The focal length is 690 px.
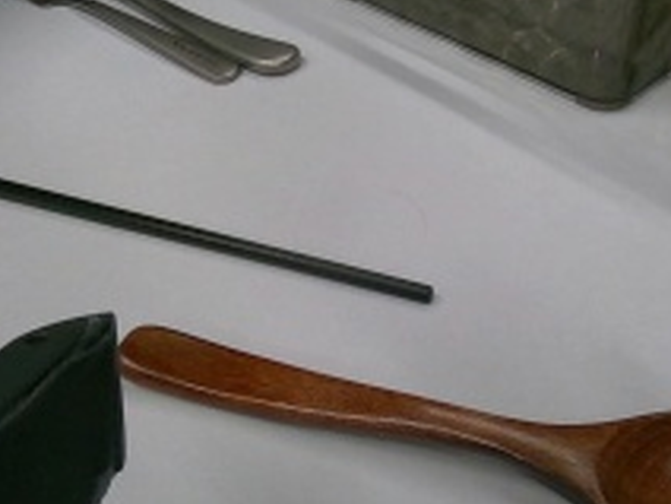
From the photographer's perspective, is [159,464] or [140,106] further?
[140,106]

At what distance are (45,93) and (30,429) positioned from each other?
0.838 feet

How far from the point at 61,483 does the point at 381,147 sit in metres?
0.174

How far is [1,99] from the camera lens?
11.58 inches

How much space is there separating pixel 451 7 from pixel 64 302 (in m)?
0.172

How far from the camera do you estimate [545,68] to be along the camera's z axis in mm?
239

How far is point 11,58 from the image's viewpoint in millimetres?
320

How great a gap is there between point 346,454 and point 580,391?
0.055 meters

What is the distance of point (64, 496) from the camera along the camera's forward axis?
74mm

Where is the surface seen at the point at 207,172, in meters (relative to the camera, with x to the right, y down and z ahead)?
(-0.043, -0.026, 0.236)

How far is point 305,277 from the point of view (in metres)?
0.194

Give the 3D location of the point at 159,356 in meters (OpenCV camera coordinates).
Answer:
(-0.043, 0.026, 0.171)

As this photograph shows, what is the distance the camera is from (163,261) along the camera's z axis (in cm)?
20.8

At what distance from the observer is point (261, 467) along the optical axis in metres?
0.153

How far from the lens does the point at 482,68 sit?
25.5 centimetres

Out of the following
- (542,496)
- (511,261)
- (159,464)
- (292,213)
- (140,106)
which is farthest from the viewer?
(140,106)

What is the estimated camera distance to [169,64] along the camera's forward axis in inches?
11.52

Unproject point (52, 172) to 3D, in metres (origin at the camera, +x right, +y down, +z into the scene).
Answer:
(-0.101, -0.028, 0.251)

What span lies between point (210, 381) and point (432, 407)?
54 mm

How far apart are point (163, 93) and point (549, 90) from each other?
14.7 cm

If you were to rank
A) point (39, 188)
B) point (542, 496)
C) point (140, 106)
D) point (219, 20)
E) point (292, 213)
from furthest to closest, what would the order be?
point (219, 20)
point (140, 106)
point (39, 188)
point (292, 213)
point (542, 496)

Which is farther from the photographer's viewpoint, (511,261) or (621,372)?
(511,261)

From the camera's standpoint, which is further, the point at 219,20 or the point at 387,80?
the point at 219,20
